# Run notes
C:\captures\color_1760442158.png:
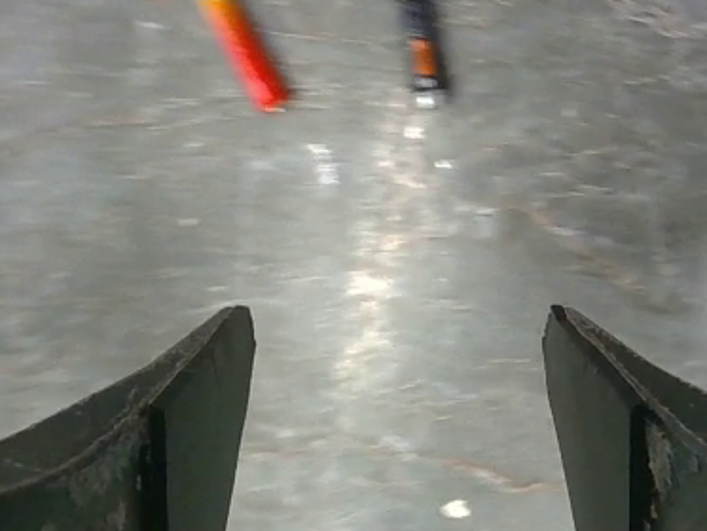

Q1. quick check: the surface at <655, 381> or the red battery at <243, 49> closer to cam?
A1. surface at <655, 381>

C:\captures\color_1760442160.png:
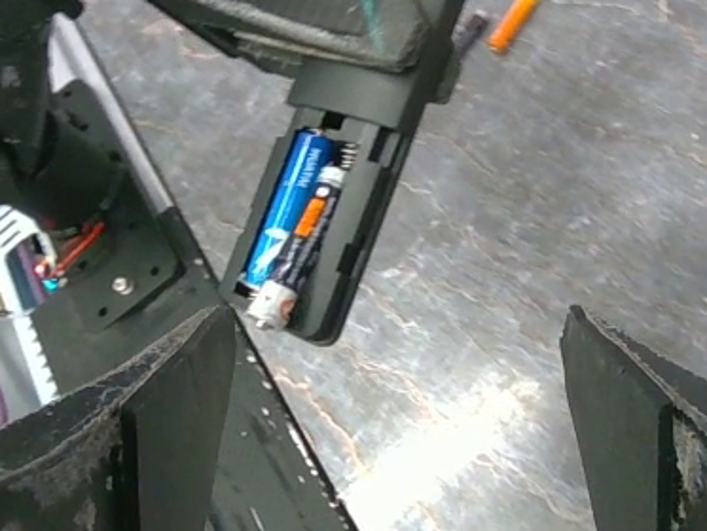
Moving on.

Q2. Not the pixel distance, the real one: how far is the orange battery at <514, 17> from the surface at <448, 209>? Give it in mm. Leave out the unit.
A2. 123

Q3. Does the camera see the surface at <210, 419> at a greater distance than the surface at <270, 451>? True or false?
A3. false

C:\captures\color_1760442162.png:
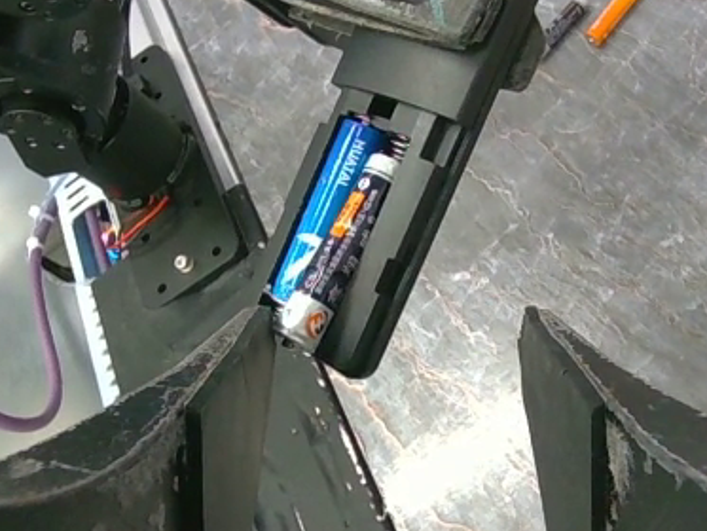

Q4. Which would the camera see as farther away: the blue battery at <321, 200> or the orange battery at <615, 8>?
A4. orange battery

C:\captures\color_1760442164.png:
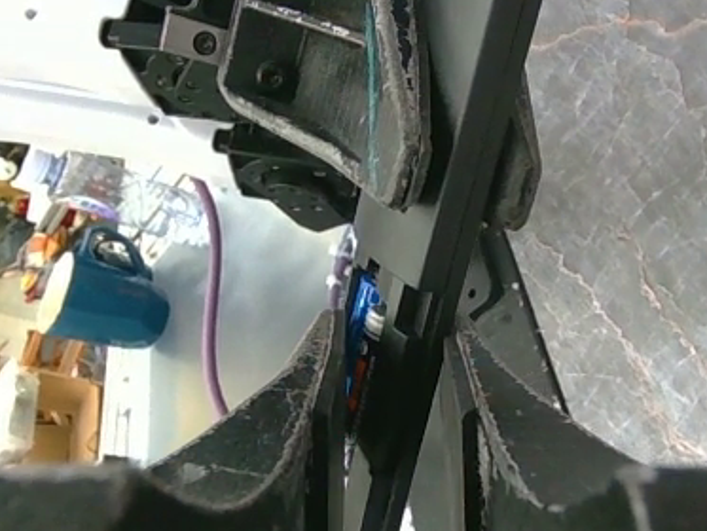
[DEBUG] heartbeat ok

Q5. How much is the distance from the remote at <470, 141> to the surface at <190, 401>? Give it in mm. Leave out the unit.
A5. 631

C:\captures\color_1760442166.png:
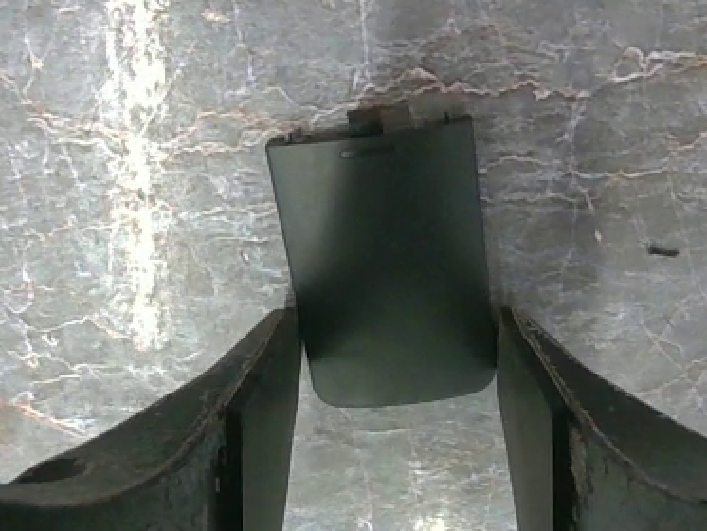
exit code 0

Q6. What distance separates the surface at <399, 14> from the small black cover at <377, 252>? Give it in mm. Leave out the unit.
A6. 43

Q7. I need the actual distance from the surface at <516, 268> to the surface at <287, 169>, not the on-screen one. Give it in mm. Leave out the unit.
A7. 49

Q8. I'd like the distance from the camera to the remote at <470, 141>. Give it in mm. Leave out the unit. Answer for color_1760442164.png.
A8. 118

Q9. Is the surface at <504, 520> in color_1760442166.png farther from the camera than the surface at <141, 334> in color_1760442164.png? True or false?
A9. false

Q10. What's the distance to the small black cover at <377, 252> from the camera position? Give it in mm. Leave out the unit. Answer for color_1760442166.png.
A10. 139

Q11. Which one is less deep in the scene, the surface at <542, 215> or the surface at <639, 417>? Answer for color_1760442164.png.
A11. surface at <639, 417>

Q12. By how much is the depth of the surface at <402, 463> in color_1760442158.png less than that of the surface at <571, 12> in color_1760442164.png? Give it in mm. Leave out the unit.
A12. 186

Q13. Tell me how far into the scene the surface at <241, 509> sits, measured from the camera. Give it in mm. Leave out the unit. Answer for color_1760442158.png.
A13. 286

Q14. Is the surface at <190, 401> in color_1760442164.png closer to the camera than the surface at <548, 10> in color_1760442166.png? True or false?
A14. false

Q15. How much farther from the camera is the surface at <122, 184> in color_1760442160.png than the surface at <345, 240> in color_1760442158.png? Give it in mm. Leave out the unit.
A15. 242

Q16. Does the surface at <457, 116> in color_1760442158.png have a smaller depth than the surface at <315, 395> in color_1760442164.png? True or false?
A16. false

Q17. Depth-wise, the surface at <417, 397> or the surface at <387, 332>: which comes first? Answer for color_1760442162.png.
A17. surface at <387, 332>

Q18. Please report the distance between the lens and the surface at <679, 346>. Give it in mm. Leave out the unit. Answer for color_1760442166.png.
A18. 150

